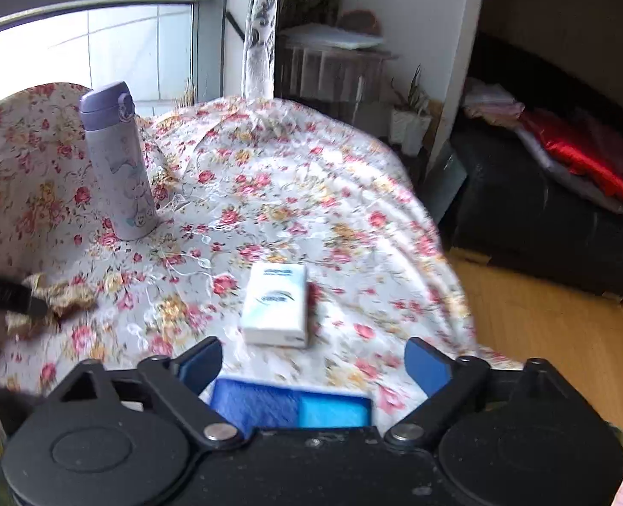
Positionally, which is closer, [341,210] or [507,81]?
[341,210]

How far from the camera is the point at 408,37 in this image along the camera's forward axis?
2.818ft

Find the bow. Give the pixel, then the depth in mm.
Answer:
(66, 297), 244 mm

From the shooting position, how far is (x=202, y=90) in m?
1.151

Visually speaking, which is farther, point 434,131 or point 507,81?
point 507,81

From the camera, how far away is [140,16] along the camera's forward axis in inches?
70.56

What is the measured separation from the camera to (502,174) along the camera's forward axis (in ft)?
2.506

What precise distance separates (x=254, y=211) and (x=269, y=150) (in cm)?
15.1

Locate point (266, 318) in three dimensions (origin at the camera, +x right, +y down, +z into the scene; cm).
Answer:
(-3.5, 5.1, 24.6)

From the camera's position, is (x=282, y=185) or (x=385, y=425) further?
(x=282, y=185)

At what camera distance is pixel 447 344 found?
277 millimetres

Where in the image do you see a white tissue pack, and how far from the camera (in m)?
[276,304], 0.256 m

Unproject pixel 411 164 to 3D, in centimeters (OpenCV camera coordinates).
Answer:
(33.0, -29.7, 100.3)

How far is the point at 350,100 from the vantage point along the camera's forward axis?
781 mm

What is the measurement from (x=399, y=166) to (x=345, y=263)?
0.317 meters

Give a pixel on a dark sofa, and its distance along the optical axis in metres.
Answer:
[543,221], 0.774 metres

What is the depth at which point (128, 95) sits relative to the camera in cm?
25.5

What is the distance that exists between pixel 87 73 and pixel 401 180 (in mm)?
3280

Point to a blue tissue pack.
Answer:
[290,408]

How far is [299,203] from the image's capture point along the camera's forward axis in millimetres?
416

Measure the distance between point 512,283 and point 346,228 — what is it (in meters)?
0.835
